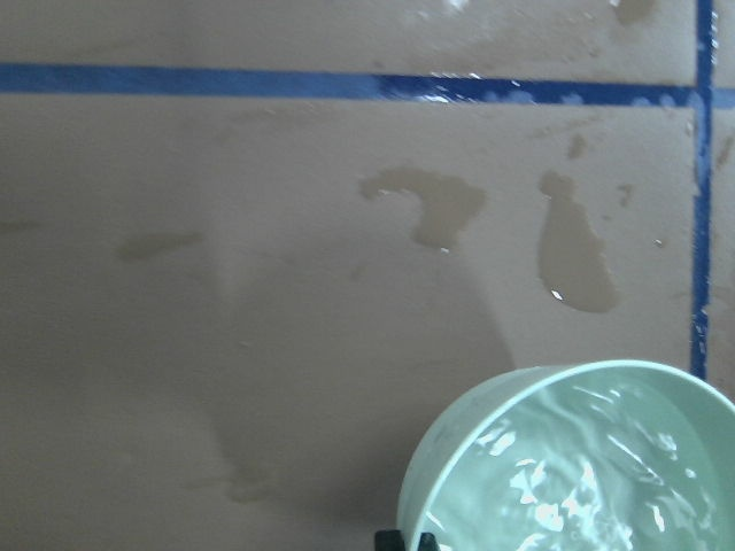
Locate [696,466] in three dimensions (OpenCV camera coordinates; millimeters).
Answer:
(114, 65, 184)

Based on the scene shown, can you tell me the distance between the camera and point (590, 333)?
0.241 m

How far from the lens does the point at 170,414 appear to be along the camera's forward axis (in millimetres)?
194

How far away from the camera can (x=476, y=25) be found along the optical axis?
0.214 metres

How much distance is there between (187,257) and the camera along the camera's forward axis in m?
0.191

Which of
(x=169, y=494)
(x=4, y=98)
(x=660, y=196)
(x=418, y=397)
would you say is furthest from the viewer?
(x=660, y=196)

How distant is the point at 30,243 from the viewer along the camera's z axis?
0.581 feet

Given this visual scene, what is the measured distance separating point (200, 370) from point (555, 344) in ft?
0.492

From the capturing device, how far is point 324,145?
20.1 centimetres

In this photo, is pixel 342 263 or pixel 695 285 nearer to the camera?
pixel 342 263

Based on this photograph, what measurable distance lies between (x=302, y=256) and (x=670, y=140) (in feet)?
0.582

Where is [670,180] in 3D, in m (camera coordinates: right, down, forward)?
(0.140, -0.045, 0.246)

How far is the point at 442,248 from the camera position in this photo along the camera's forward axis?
0.716 feet

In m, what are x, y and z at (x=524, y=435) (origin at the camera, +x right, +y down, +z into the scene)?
(0.055, 0.056, 0.189)

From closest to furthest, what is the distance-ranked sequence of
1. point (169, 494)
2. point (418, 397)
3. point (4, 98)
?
point (4, 98) → point (169, 494) → point (418, 397)

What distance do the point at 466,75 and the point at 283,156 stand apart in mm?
82

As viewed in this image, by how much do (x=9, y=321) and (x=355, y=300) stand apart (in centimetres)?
11.9

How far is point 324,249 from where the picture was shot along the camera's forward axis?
20.5cm

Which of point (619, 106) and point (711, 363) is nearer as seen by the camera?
point (619, 106)

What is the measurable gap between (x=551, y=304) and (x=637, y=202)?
63mm

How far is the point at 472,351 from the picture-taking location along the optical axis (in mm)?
226

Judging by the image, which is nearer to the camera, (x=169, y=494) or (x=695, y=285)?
(x=169, y=494)
